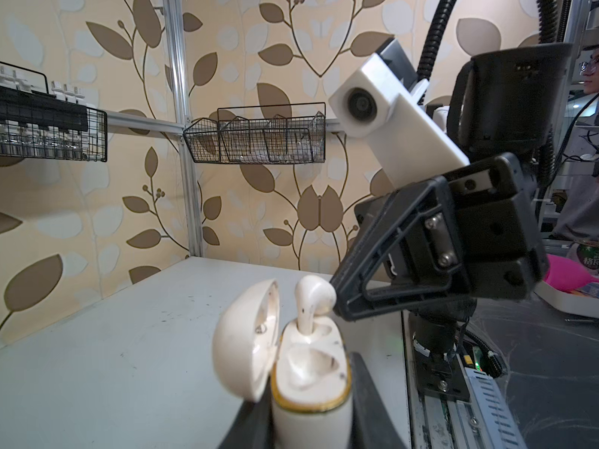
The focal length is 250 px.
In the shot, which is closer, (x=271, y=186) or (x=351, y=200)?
(x=351, y=200)

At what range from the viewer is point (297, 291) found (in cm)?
9.9

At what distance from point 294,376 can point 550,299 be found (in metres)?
0.75

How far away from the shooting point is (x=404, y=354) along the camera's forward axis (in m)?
0.43

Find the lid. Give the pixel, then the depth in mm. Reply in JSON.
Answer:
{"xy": [242, 341], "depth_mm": 64}

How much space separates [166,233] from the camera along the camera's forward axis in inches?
33.69

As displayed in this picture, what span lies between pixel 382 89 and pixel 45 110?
53.4 centimetres

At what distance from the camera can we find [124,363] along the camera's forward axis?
17.31 inches

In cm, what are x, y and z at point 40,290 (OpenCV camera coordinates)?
(-54.4, 13.1, 56.0)

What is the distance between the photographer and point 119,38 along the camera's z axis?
0.68 meters

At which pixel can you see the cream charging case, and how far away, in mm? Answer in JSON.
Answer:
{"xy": [312, 382], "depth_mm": 65}

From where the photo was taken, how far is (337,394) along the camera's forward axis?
0.06 metres

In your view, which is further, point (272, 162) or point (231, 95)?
point (231, 95)

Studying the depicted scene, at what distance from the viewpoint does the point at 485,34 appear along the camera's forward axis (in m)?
0.56

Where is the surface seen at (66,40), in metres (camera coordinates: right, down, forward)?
(-0.507, -0.374, 0.577)

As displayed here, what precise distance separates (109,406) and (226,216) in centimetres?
61.5

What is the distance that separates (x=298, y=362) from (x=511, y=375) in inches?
19.19

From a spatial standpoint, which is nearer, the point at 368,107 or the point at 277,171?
the point at 368,107

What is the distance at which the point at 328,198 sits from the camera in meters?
0.77
